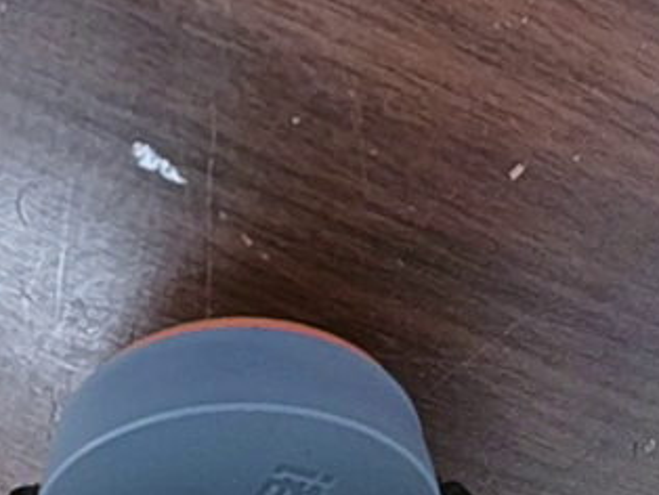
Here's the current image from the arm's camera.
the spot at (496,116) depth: 10.4 centimetres
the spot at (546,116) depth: 10.4 centimetres
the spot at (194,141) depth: 10.3 centimetres
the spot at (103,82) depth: 10.0 centimetres
